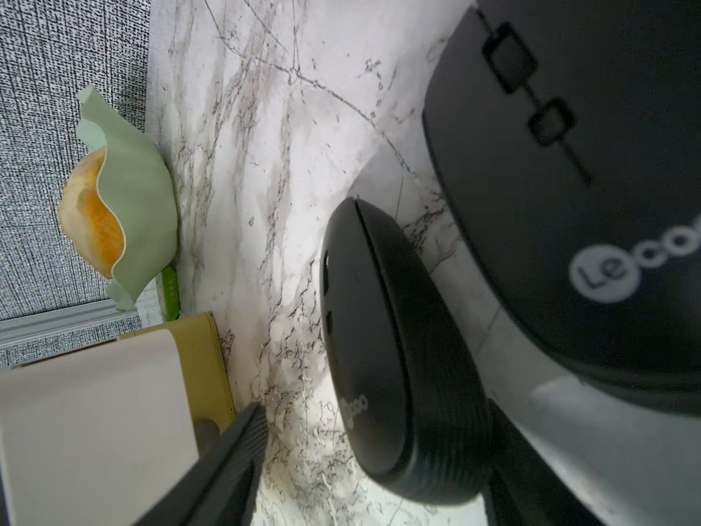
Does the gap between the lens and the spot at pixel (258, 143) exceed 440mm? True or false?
false
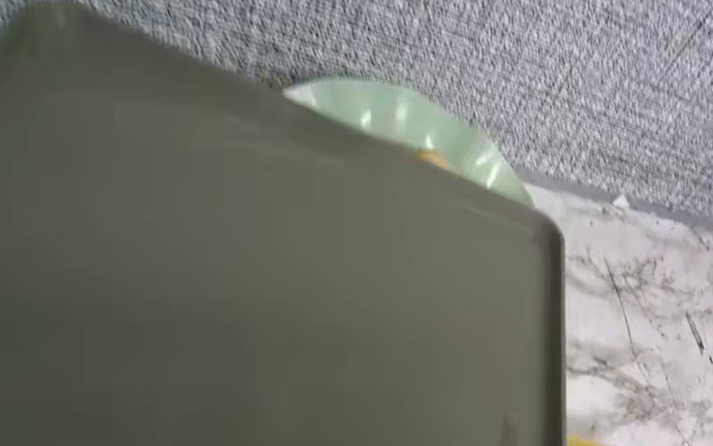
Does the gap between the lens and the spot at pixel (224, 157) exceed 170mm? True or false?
true
